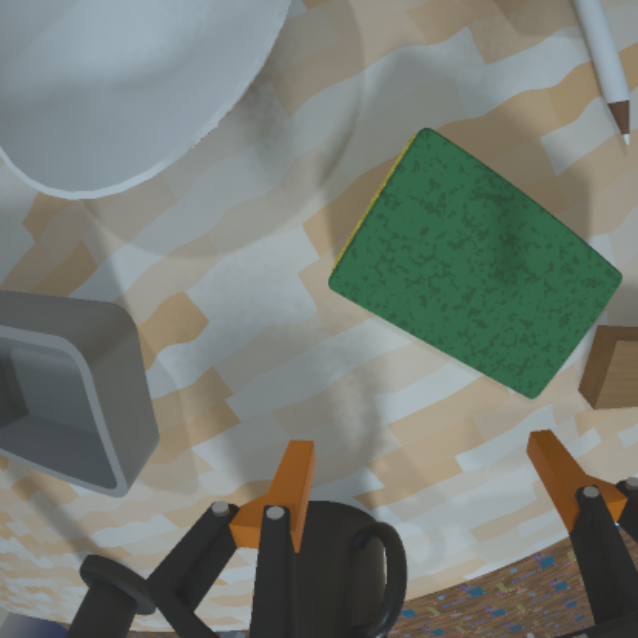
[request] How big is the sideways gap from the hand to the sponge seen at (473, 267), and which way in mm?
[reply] 20 millimeters right or so.
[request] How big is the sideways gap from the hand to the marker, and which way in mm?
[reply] 85 millimeters right or so.
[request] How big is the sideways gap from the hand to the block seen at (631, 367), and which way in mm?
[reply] 117 millimeters right or so.
